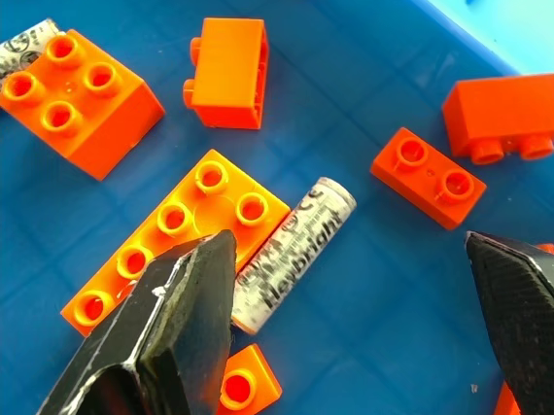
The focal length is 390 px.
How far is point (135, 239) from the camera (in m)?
0.109
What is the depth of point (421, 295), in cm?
11.2
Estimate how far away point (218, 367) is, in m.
0.078
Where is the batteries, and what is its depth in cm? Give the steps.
Position in the image: (288, 249)
Endpoints: (268, 239), (306, 269)
Apparent span = √((306 − 268)² + (269 − 239)²) = 48 px
Real span ≈ 1.4 cm
Distance from the camera = focal length × real span / apparent span = 390 × 1.4 / 48 = 11.4 cm
